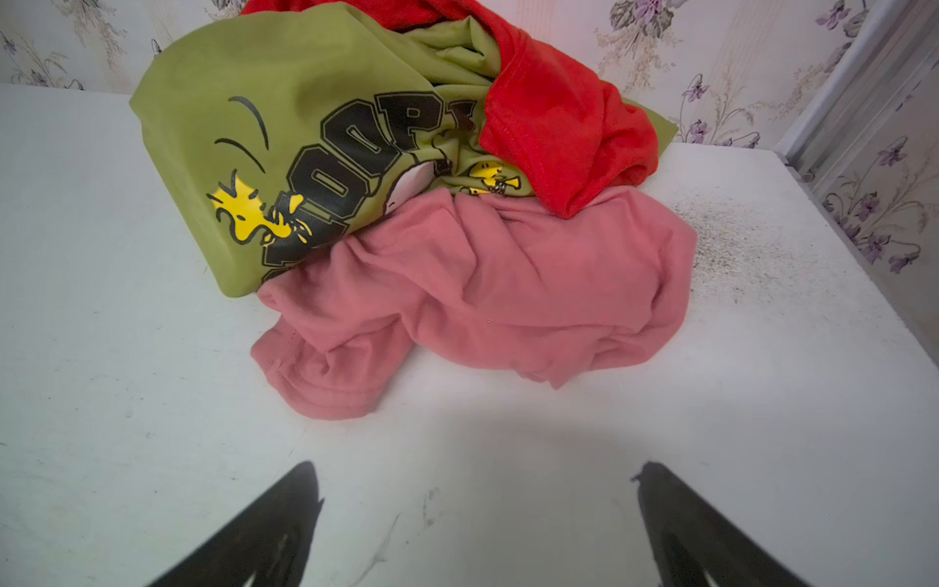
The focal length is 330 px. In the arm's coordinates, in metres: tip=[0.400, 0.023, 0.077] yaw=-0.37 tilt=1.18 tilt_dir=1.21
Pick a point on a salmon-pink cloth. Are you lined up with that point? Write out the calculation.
Salmon-pink cloth: pixel (477, 278)
Where the gripper would land if lowered straight down: (473, 521)
Error right in the image ≈ 0.003 m
Error up in the image ≈ 0.107 m
Image right, in the arm's axes = (cos(yaw), sin(yaw)) = (cos(-0.37), sin(-0.37)) = (0.932, -0.362)
Image up, in the arm's axes = (-sin(yaw), cos(yaw)) = (0.362, 0.932)
Move = error right · image right + error up · image up = 0.003 · (0.932, -0.362) + 0.107 · (0.362, 0.932) = (0.042, 0.099) m
Goal = tip + move = (0.400, 0.023) + (0.042, 0.099) = (0.442, 0.122) m
Distance to move = √(0.042² + 0.099²) = 0.108 m
Lined up (within 0.02 m)? 0.108 ≥ 0.02, so no
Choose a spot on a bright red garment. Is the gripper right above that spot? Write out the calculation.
Bright red garment: pixel (562, 127)
Where the gripper would land if lowered straight down: (473, 521)
Error right in the image ≈ 0.060 m
Error up in the image ≈ 0.195 m
Image right, in the arm's axes = (cos(yaw), sin(yaw)) = (cos(-0.37), sin(-0.37)) = (0.932, -0.362)
Image up, in the arm's axes = (-sin(yaw), cos(yaw)) = (0.362, 0.932)
Move = error right · image right + error up · image up = 0.060 · (0.932, -0.362) + 0.195 · (0.362, 0.932) = (0.127, 0.160) m
Goal = tip + move = (0.400, 0.023) + (0.127, 0.160) = (0.527, 0.183) m
Distance to move = √(0.127² + 0.160²) = 0.204 m
Lined up (within 0.02 m)? 0.204 ≥ 0.02, so no
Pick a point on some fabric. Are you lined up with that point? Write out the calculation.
Fabric: pixel (291, 111)
Where the gripper would land if lowered straight down: (473, 521)
Error right in the image ≈ -0.085 m
Error up in the image ≈ 0.138 m
Image right, in the arm's axes = (cos(yaw), sin(yaw)) = (cos(-0.37), sin(-0.37)) = (0.932, -0.362)
Image up, in the arm's axes = (-sin(yaw), cos(yaw)) = (0.362, 0.932)
Move = error right · image right + error up · image up = -0.085 · (0.932, -0.362) + 0.138 · (0.362, 0.932) = (-0.029, 0.159) m
Goal = tip + move = (0.400, 0.023) + (-0.029, 0.159) = (0.371, 0.182) m
Distance to move = √((-0.029)² + 0.159²) = 0.162 m
Lined up (within 0.02 m)? 0.162 ≥ 0.02, so no
